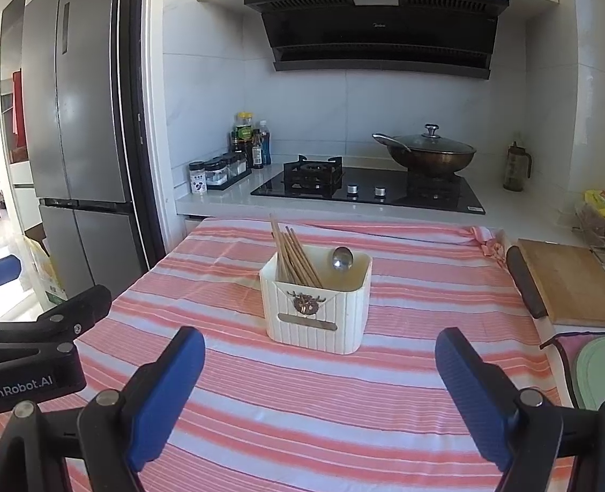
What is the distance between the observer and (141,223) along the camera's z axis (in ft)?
3.452

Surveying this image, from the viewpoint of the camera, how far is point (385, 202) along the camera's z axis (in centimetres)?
95.5

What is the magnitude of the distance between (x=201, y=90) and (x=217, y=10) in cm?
36.5

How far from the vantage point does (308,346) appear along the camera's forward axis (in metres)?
0.514

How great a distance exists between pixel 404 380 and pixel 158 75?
1018 mm

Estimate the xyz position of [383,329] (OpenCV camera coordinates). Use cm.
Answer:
(13.9, 14.5, 54.7)

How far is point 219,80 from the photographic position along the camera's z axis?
1.183 meters

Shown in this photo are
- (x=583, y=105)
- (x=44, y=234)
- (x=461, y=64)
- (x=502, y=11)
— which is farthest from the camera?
(x=44, y=234)

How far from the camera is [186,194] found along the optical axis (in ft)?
3.590

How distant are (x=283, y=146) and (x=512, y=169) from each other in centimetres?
99.9

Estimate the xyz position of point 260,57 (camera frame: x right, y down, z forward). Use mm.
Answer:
(-196, -840, 1297)

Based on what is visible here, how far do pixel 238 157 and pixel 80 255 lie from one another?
898 millimetres

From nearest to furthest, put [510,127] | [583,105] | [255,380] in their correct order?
[255,380], [583,105], [510,127]

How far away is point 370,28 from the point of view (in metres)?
0.988

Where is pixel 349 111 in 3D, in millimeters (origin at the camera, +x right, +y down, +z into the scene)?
(194, -570, 1304)

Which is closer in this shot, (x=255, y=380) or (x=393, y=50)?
(x=255, y=380)

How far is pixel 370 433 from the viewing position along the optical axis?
0.366m

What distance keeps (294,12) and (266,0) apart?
156 mm

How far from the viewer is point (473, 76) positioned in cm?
102.0

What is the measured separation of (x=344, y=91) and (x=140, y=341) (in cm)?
120.4

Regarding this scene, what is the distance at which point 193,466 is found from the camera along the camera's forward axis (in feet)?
1.052

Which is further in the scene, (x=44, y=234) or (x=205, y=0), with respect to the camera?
(x=44, y=234)

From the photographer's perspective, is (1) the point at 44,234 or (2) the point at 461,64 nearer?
(2) the point at 461,64
